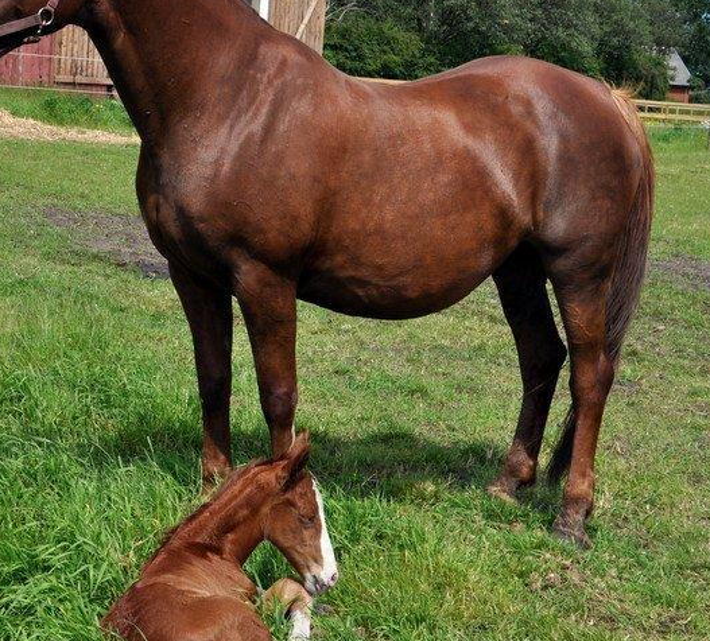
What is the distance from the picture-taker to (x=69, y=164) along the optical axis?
1560 cm

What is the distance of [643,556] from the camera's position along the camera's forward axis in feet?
15.4

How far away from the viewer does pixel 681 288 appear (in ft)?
35.7

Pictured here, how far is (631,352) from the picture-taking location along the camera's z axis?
841 cm

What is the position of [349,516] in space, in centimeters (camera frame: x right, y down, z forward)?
(-2, 76, 446)

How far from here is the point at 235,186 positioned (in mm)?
4132

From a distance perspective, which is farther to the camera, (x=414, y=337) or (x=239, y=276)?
(x=414, y=337)

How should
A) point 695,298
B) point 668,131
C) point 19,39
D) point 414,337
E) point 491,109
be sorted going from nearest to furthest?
1. point 19,39
2. point 491,109
3. point 414,337
4. point 695,298
5. point 668,131

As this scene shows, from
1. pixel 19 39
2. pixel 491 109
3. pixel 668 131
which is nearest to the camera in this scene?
pixel 19 39

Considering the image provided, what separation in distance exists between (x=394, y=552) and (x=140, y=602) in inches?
44.4

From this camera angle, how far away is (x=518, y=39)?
45.8 m

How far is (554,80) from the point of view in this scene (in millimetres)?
4958

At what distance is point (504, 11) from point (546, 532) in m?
42.7

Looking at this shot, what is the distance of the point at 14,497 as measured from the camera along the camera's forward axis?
13.8ft

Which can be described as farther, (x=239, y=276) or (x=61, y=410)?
(x=61, y=410)

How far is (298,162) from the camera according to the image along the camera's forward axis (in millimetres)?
4229

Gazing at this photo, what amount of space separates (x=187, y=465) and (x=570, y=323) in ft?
5.82

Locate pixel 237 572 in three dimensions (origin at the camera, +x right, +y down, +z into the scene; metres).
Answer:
(-0.37, 0.80, 3.66)

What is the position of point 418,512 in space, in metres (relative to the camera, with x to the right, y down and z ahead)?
(0.27, 0.81, 4.82)

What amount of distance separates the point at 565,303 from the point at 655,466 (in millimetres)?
1388

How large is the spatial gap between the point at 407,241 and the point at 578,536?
1.44 m

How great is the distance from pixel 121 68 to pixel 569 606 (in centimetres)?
258

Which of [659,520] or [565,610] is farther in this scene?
[659,520]
